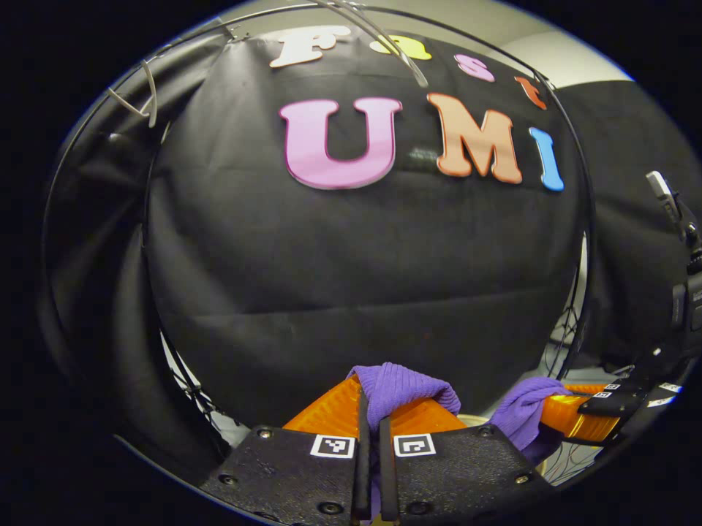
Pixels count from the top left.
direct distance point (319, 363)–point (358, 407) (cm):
48.1
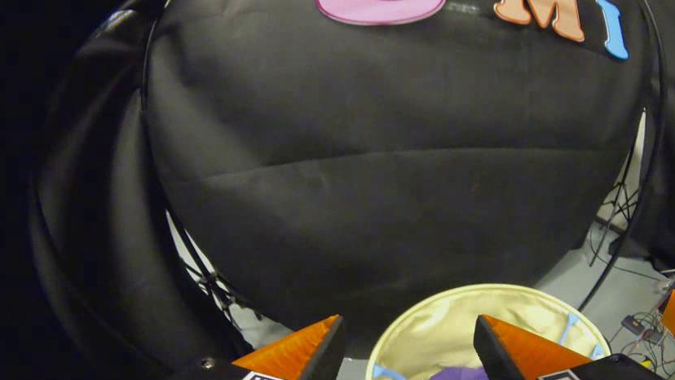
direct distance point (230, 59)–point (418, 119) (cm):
39.1
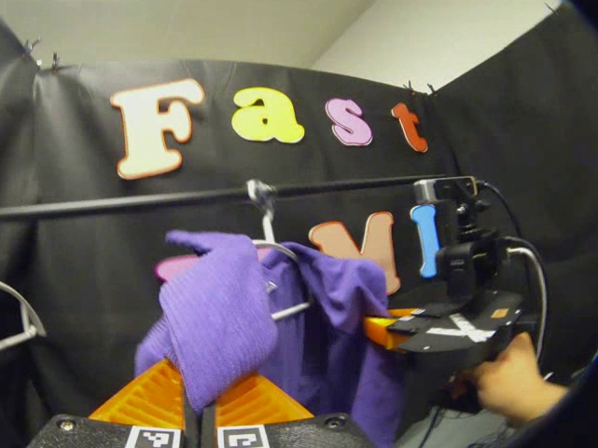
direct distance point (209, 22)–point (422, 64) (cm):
151.7
